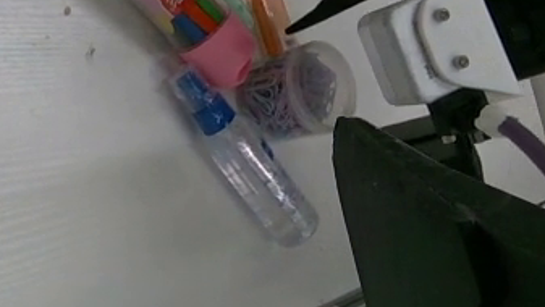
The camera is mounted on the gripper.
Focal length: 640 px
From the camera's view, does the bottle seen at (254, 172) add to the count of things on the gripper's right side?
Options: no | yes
yes
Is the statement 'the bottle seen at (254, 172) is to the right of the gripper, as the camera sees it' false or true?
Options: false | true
true
